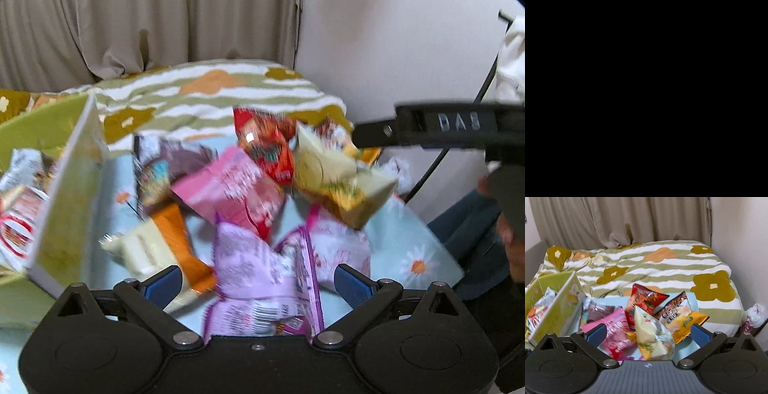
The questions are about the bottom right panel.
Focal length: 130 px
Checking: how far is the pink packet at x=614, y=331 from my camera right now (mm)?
279mm.
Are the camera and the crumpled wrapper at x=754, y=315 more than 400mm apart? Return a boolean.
True
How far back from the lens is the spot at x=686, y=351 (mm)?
279mm.
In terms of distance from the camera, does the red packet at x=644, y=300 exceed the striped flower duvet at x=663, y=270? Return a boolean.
False
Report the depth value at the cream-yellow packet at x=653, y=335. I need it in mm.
213mm.
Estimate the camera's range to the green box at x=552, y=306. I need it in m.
0.300m.
